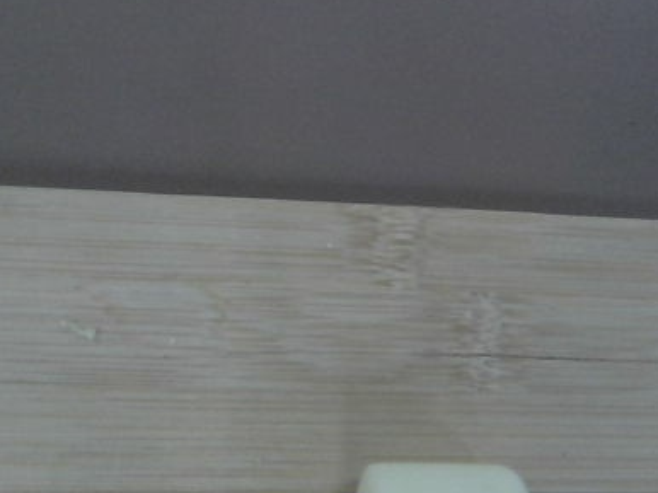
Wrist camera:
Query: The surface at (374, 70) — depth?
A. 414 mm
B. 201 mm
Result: B
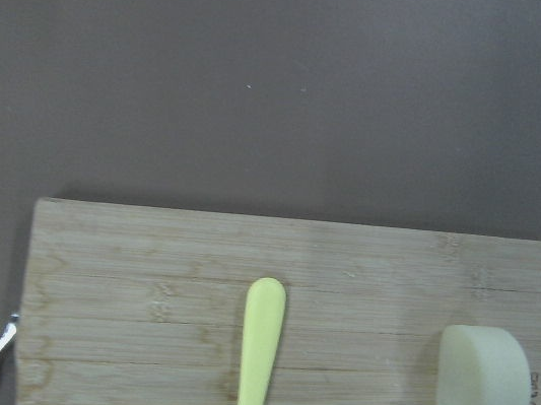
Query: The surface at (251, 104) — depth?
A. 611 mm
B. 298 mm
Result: B
